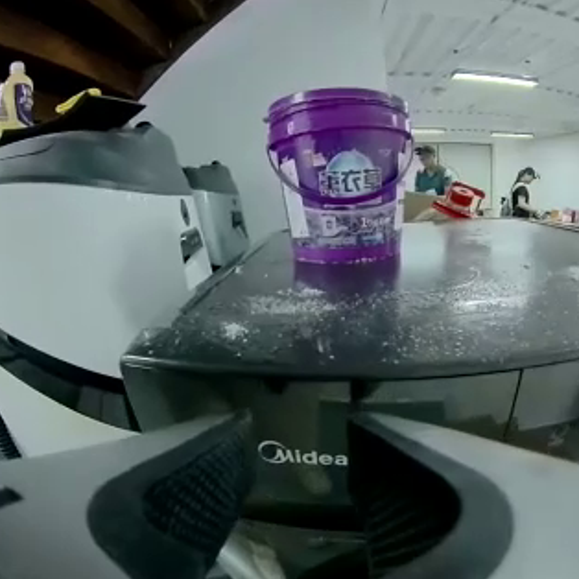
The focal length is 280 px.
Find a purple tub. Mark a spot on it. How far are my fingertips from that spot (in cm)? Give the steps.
Where the fingertips would meet: pixel (284, 415), depth ≈ 10.7 cm
Purple tub: pixel (340, 144), depth ≈ 25.5 cm
Forward = object depth - fingertip depth = 25.5 - 10.7 = 14.8 cm
Right of the fingertips ≈ 4.5 cm
Down from the fingertips ≈ -19.2 cm
Straight-line distance = sqrt(forward^2 + right^2 + down^2) = sqrt(14.8^2 + 4.5^2 + (-19.2)^2) = 24.7 cm
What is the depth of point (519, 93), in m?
3.374
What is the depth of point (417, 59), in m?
2.911
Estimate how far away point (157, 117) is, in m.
1.363
